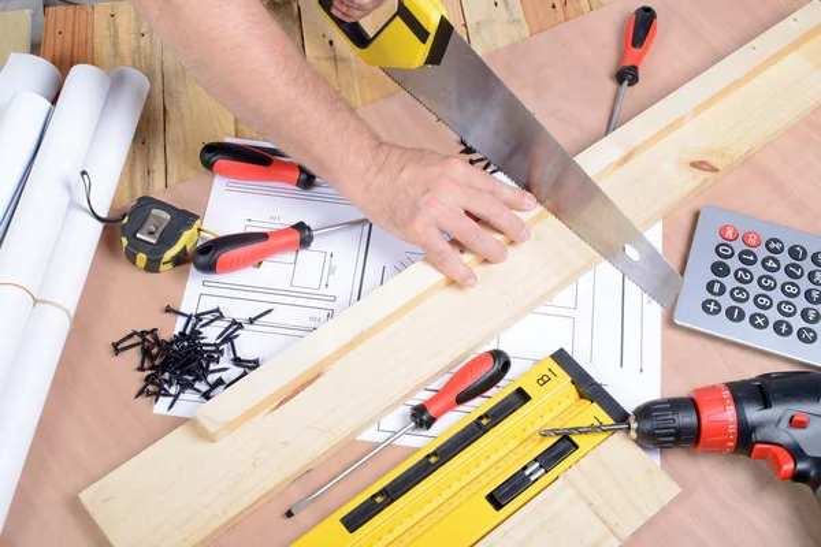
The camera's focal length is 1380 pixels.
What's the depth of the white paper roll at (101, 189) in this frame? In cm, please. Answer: 118.0
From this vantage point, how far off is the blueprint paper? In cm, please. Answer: 118.4
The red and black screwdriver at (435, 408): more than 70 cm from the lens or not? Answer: Yes
